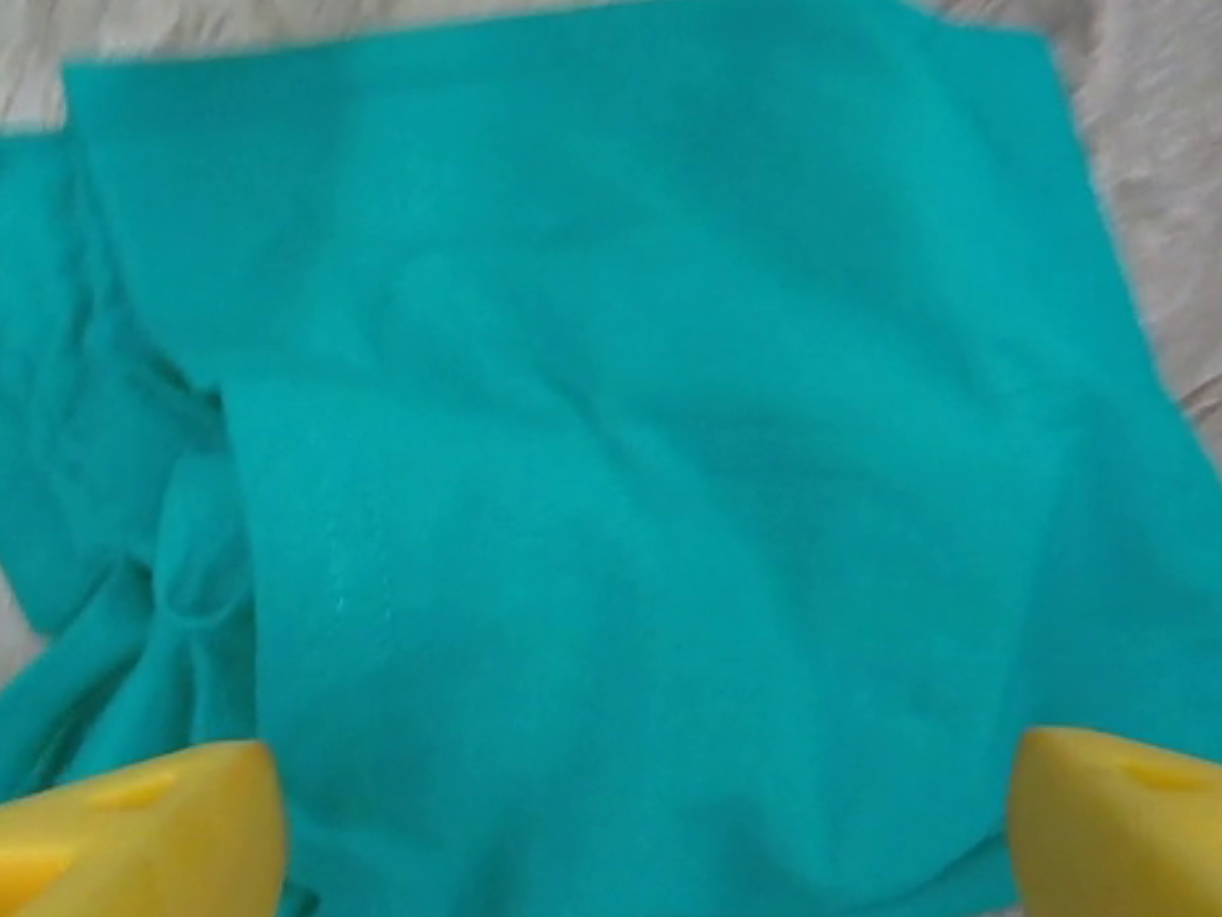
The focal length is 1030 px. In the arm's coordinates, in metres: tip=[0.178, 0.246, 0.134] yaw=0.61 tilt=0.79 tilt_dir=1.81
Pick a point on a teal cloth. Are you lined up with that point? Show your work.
Teal cloth: pixel (541, 449)
Spot straight below the gripper: (494, 753)
Offset right in the image ≈ 0.005 m
Offset up in the image ≈ 0.045 m
Image right, in the arm's axes = (cos(yaw), sin(yaw)) = (cos(0.61), sin(0.61)) = (0.820, 0.573)
Image up, in the arm's axes = (-sin(yaw), cos(yaw)) = (-0.573, 0.820)
Move = offset right * image right + offset up * image up = 0.005 * (0.820, 0.573) + 0.045 * (-0.573, 0.820) = (-0.022, 0.040) m
Target = tip + move = (0.178, 0.246) + (-0.022, 0.040) = (0.156, 0.286) m
Distance to move = sqrt((-0.022)^2 + 0.040^2) = 0.046 m
Lined up (within 0.02 m)? 0.046 >= 0.02, so no
